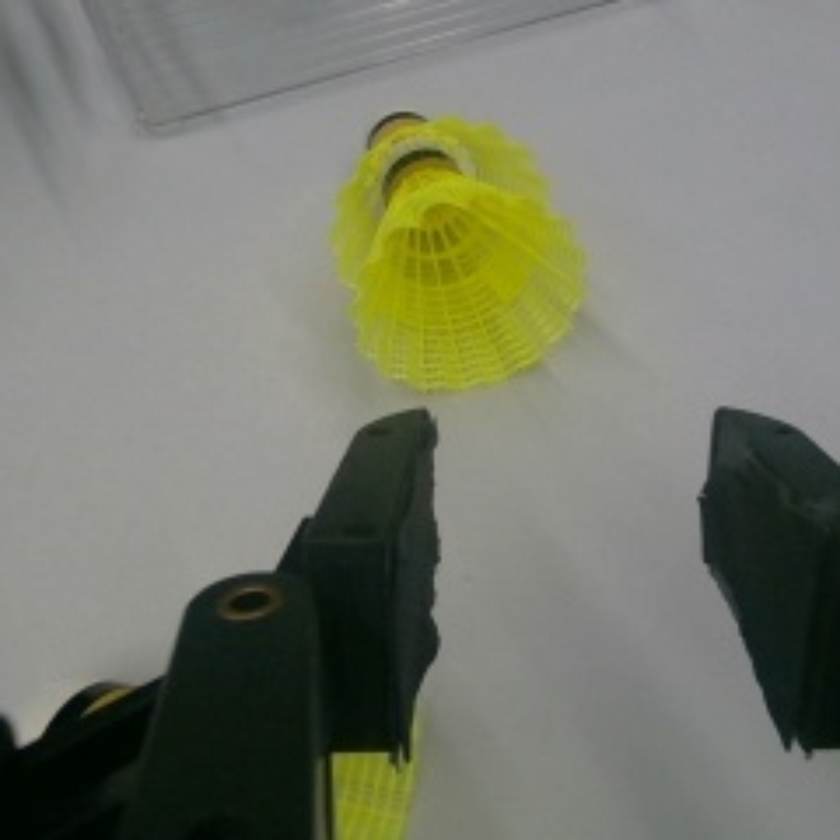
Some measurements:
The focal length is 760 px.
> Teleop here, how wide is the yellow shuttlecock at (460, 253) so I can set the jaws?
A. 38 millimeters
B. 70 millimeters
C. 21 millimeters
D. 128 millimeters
B
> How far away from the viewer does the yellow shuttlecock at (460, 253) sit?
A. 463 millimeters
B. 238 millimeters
B
